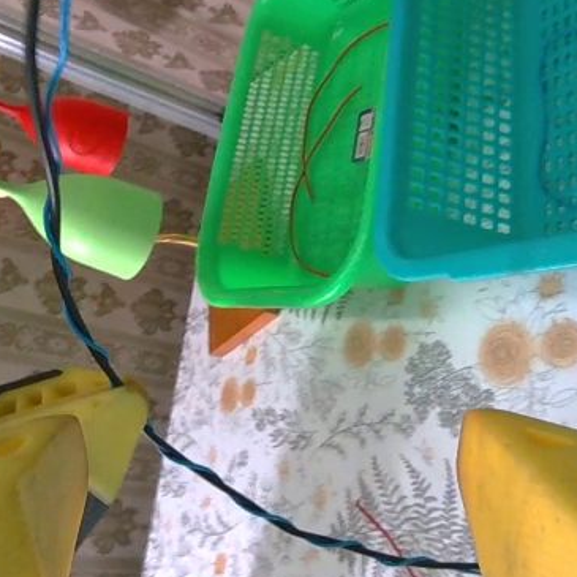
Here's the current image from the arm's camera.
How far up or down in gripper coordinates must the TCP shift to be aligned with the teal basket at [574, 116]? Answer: For the arm to point straight at the teal basket at [574, 116], its up/down shift in the end effector's frame is 0.046 metres down.
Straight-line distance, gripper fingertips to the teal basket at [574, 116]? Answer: The fingertips are 0.387 metres from the teal basket at [574, 116].
